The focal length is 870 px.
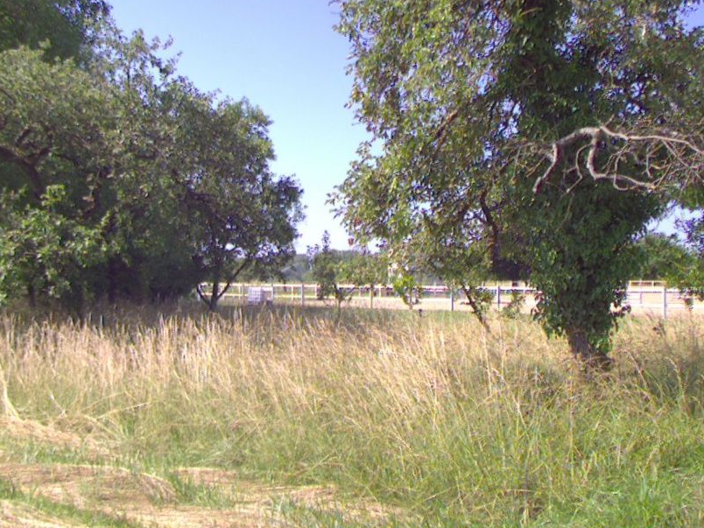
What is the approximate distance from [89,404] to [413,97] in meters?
4.85

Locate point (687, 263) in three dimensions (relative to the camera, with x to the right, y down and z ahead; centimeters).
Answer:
(626, -1, 1702)

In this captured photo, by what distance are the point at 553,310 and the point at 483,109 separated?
9.27 ft

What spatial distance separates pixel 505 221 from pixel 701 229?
5.46 meters

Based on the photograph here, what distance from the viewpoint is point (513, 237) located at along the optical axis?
11346 millimetres

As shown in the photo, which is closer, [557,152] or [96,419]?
[557,152]

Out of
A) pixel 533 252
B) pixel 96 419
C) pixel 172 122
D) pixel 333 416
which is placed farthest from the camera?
pixel 172 122

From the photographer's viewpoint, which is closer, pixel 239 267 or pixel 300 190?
pixel 239 267

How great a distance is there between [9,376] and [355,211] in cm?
473

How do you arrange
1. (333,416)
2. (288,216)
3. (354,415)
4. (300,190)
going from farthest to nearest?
1. (300,190)
2. (288,216)
3. (354,415)
4. (333,416)

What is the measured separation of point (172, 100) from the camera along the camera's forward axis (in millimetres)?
14908

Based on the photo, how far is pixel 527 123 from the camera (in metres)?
9.17

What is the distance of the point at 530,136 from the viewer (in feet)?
29.2

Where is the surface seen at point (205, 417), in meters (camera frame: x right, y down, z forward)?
(-1.37, 1.37, 7.95)

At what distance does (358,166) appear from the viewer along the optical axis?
34.6 feet

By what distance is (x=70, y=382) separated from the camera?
941 cm

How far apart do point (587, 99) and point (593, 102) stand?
0.07 metres

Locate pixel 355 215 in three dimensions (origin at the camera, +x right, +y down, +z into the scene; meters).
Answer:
(0.02, -0.54, 10.18)

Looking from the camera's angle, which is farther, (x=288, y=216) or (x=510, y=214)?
(x=288, y=216)

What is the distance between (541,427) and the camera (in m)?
8.45

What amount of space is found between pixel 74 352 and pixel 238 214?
381 inches

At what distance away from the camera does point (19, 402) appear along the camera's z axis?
987 centimetres

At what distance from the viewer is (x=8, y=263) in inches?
487
